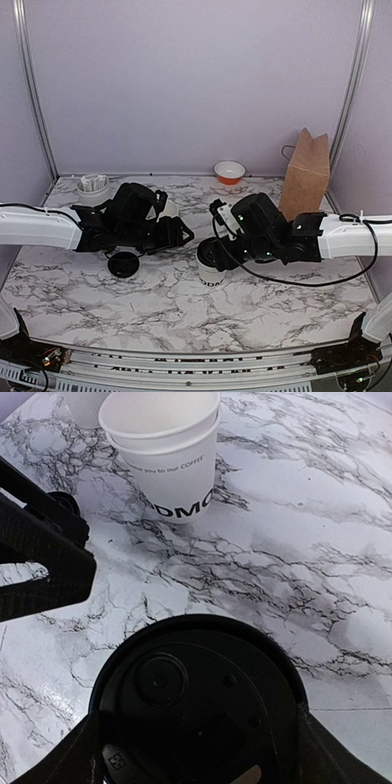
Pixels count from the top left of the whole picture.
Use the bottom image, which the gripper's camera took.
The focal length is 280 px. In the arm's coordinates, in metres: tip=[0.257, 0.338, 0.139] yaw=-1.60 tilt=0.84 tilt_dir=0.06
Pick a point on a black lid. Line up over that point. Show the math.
Black lid: at (195, 694)
Where the gripper would land: (195, 728)
Error right in the picture ≈ 0.001 m
Error up in the picture ≈ 0.013 m
Picture right, in the arm's axes = (cos(yaw), sin(yaw)) = (cos(-1.60), sin(-1.60)) = (-0.029, -1.000)
Picture up, in the arm's axes = (-sin(yaw), cos(yaw)) = (1.000, -0.029)
Move = error right × picture right + error up × picture up = 0.001 × (-0.029, -1.000) + 0.013 × (1.000, -0.029) = (0.013, -0.001) m
Goal = tip + move = (0.257, 0.338) + (0.013, -0.001) = (0.270, 0.337) m
Distance to move = √(0.013² + (-0.001)²) = 0.013 m
Already lined up (within 0.02 m)? 0.013 < 0.02, so yes
